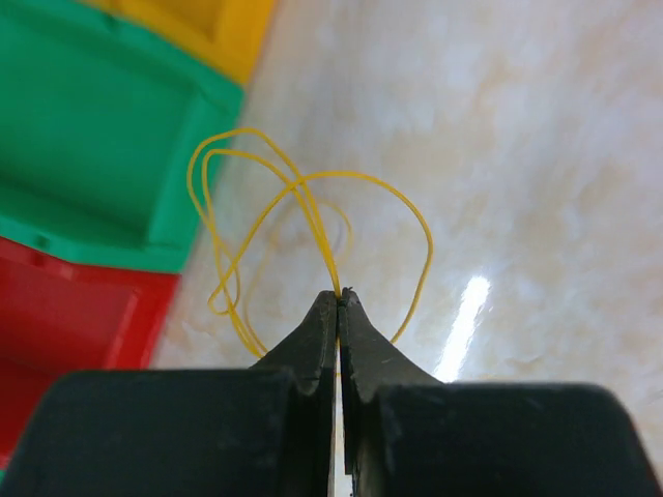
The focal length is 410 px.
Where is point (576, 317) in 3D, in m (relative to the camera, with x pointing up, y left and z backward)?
(-0.049, -0.173, -0.290)

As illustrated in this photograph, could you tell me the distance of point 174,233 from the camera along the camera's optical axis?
24.1cm

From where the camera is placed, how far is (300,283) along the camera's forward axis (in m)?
0.283

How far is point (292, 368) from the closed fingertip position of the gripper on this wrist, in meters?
0.070

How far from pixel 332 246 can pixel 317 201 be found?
0.033 m

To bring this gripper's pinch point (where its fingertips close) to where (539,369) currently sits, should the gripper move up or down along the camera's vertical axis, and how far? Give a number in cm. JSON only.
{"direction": "down", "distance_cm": 6.9}

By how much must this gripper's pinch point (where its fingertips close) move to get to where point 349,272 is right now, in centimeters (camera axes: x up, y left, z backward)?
(0.3, -0.8, -13.4)

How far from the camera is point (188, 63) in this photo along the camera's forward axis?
0.681 feet

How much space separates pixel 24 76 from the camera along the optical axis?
25.9 cm

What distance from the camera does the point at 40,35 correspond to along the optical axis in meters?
0.255

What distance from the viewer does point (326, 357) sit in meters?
0.086

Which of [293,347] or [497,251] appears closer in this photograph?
[293,347]

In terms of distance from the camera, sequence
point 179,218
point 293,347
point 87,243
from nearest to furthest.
point 293,347, point 87,243, point 179,218

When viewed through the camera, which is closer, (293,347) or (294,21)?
(293,347)

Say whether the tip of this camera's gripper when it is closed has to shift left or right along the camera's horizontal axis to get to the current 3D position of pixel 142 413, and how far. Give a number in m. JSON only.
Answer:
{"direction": "left", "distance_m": 0.016}

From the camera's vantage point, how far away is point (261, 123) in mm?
269

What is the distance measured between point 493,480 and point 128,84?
30.2 cm

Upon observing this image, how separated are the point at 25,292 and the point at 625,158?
1.396ft

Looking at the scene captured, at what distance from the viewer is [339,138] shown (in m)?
0.272

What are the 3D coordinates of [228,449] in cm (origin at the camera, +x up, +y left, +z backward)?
(-1.5, 0.8, -3.0)

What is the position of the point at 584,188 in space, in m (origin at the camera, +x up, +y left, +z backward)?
(0.042, -0.172, -0.278)

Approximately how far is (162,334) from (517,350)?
25.6 centimetres

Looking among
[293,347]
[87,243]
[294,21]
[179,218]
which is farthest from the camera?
[294,21]

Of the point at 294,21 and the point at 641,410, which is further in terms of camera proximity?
the point at 641,410

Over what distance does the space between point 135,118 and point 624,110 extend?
0.328 meters

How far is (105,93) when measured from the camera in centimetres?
26.2

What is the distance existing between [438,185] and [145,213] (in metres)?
0.200
